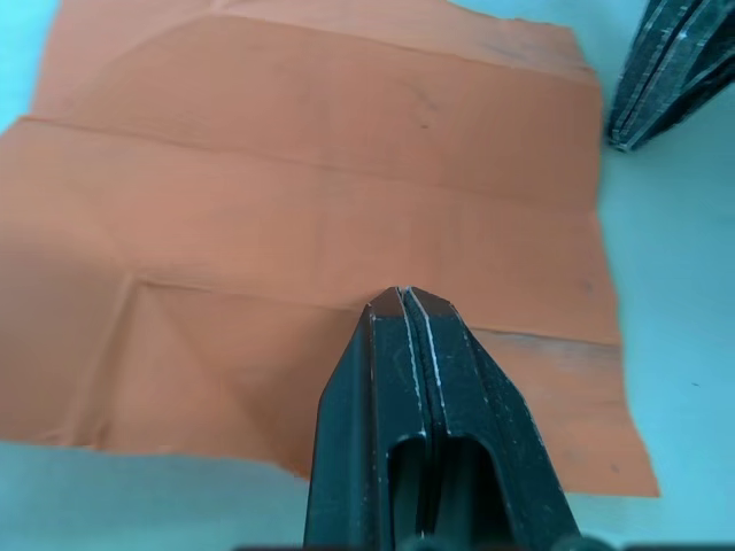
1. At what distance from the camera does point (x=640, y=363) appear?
10.4 cm
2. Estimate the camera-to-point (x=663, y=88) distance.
11.5 cm
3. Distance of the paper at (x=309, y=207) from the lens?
11.0 cm
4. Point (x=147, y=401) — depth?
8.3 cm
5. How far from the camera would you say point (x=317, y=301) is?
9.8 cm
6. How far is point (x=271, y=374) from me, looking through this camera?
8.9 cm
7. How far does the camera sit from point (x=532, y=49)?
13.6 cm
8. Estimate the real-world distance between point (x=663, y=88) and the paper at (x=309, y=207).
9.6 cm
